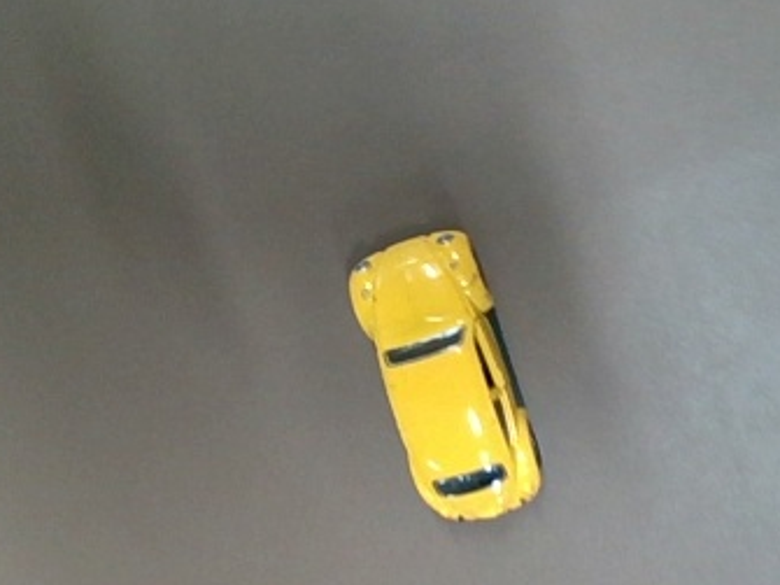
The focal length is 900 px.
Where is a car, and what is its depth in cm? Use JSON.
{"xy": [450, 374], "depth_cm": 29.7}
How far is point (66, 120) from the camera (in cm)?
34.2
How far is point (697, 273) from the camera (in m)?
0.317
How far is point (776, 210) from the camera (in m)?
0.309
